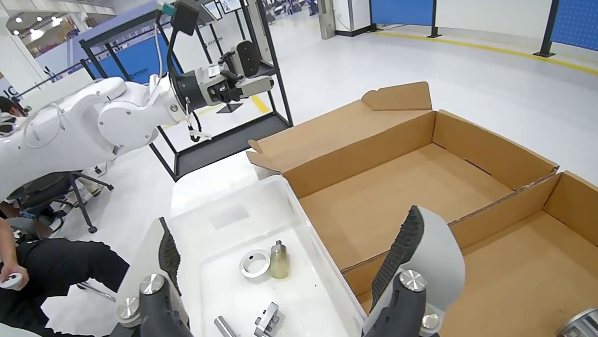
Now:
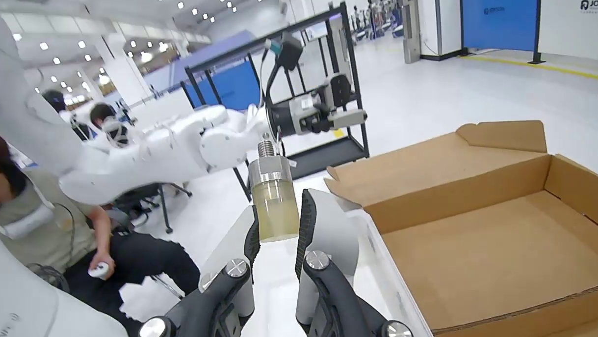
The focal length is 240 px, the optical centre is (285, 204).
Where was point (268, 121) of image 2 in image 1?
[173, 92]
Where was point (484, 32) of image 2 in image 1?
[390, 8]
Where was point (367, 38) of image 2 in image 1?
[285, 12]
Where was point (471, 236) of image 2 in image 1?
[376, 188]
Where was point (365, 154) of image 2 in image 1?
[288, 128]
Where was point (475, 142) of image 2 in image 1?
[376, 107]
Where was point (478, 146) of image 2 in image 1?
[380, 110]
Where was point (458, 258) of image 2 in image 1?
[366, 207]
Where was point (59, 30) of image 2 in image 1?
out of view
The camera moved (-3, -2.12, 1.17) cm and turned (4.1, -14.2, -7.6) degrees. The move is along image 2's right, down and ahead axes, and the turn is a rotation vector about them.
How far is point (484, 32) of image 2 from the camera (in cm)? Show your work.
In image 1: (390, 8)
Lens distortion: too large to triangulate
Depth by eye ≈ 282.1 cm
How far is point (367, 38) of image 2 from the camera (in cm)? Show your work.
In image 1: (285, 12)
Lens distortion: too large to triangulate
Depth by eye ≈ 451.1 cm
